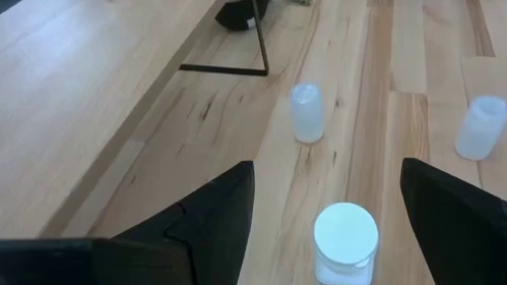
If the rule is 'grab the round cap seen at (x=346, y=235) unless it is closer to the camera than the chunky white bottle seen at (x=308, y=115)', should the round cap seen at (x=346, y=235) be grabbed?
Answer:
No
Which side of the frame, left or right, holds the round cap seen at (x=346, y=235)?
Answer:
Right
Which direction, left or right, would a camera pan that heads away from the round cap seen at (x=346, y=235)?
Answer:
Left
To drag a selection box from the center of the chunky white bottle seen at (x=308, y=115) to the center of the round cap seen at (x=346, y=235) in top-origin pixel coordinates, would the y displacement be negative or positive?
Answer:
Positive
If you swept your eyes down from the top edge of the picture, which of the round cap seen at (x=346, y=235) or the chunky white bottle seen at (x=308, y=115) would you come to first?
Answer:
The chunky white bottle
